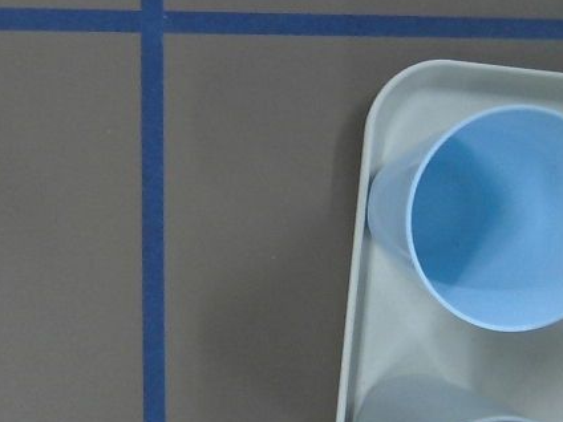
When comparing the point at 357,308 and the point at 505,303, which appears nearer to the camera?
the point at 505,303

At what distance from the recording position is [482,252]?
0.918ft

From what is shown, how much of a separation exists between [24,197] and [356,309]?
158mm

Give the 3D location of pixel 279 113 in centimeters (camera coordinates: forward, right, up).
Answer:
(28.3, -0.1, 4.5)

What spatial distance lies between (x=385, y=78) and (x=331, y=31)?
0.034 m

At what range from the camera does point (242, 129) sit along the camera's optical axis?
0.281 m

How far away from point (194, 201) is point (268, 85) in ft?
0.206

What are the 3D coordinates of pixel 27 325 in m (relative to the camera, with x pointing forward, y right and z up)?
(0.269, -0.113, -0.051)

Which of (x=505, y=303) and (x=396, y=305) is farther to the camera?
(x=396, y=305)

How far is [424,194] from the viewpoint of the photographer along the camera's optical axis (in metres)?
0.290

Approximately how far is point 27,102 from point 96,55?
0.037 meters

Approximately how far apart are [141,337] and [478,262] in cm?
15.4

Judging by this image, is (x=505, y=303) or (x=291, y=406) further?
(x=291, y=406)

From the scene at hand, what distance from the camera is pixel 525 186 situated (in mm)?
258

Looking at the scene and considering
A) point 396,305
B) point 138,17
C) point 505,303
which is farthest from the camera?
point 396,305

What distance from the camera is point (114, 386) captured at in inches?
10.86

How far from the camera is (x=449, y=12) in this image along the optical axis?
29.4cm

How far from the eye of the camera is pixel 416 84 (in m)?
0.283

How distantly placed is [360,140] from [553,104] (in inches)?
3.67

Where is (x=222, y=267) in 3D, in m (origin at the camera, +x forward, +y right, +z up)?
(0.281, -0.027, -0.026)

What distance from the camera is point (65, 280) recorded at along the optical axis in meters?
0.271

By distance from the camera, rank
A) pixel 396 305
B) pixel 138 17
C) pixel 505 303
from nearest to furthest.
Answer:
pixel 505 303, pixel 138 17, pixel 396 305

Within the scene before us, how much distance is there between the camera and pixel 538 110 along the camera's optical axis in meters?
0.208
